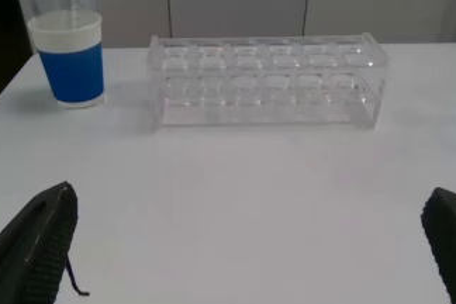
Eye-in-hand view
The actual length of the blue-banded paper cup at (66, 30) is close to 4.0 inches.
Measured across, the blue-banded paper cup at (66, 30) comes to 2.5 inches.
